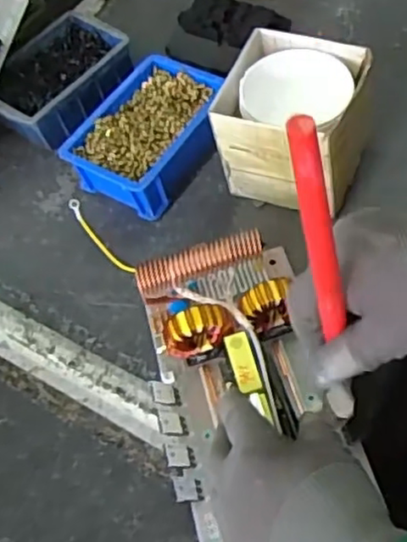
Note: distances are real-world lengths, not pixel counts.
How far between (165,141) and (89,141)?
0.070m

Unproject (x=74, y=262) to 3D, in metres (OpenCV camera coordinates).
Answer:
(-0.114, -0.010, 0.593)

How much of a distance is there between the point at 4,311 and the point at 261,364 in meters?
0.253

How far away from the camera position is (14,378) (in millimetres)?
550

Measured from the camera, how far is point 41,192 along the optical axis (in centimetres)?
64.6

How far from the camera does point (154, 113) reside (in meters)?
0.610

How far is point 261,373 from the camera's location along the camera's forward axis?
445 mm

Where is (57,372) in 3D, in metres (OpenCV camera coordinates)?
(-0.115, 0.079, 0.543)

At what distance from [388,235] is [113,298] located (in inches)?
11.35

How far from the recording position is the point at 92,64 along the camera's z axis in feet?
2.162

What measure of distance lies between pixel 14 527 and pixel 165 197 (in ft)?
0.934

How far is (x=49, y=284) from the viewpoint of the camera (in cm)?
58.7

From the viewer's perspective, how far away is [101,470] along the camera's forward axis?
49.4cm

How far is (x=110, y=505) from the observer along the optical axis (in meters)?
0.480

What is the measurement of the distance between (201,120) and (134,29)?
24.4cm

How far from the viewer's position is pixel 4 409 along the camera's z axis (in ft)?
1.765

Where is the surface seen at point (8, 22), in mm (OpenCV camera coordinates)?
(-196, -254, 656)
